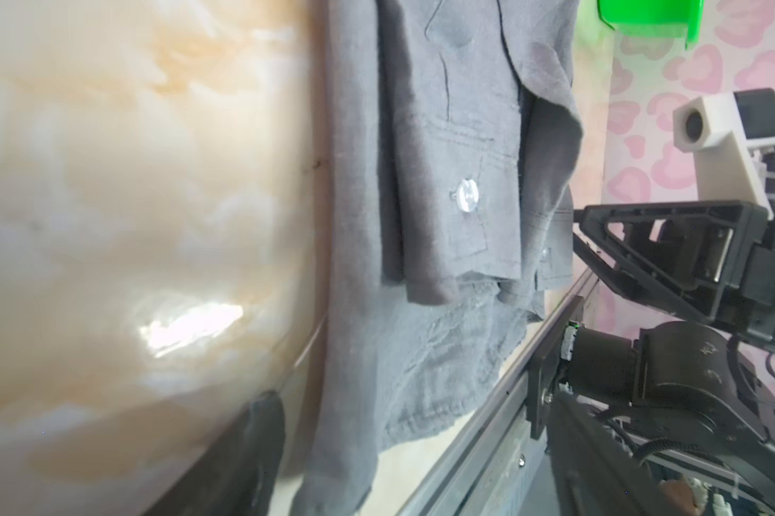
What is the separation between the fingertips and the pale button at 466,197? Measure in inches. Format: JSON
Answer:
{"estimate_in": 2.6}
